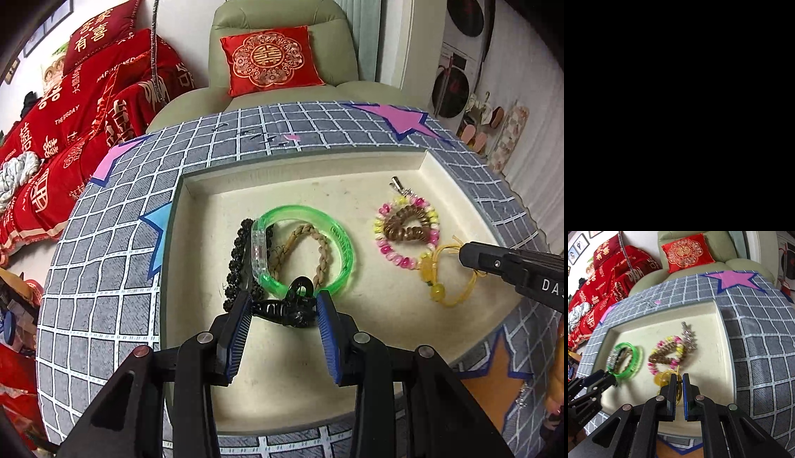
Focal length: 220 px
[request] Depth of the glossy black hair clip at (286, 312) from the viewer?
[reply] ~4.8 inches
[request] Depth of the spot at pixel (190, 357) from the viewer?
[reply] ~2.6 inches
[request] Depth of the spot at pixel (348, 217) from the viewer?
[reply] ~7.5 inches
[request] Depth of the spot at pixel (230, 261) from the viewer?
[reply] ~6.3 inches
[request] Depth of the spot at pixel (412, 197) from the viewer?
[reply] ~6.9 inches
